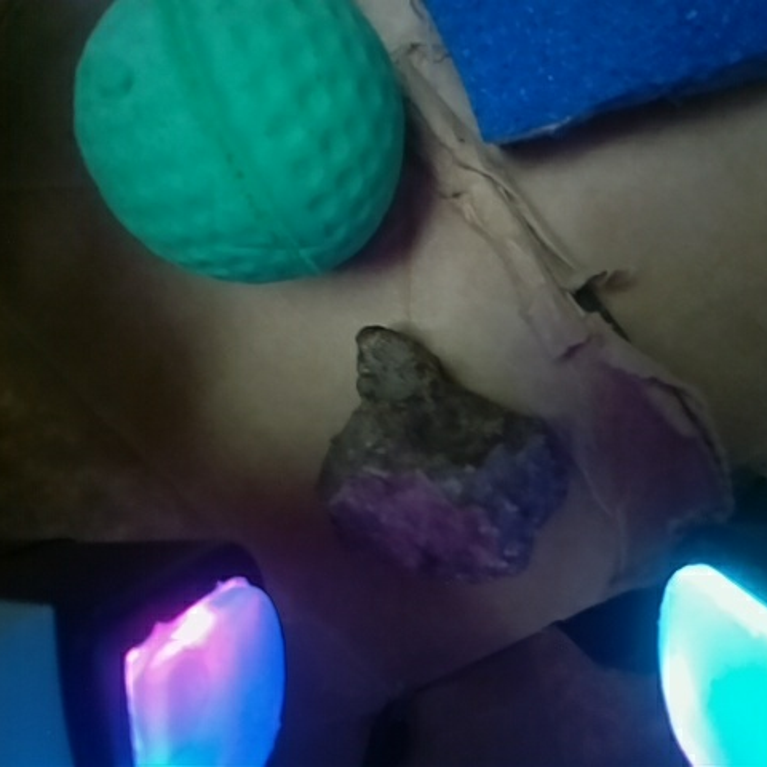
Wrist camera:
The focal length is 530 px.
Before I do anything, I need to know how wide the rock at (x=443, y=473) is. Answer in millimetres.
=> Approximately 31 mm.
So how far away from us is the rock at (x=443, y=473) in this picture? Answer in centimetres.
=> Approximately 6.8 cm.
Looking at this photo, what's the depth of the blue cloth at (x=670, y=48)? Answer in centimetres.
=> Approximately 6.2 cm.
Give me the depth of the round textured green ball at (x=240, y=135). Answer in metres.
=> Approximately 0.052 m.
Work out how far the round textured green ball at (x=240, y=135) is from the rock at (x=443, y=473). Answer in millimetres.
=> Approximately 45 mm.
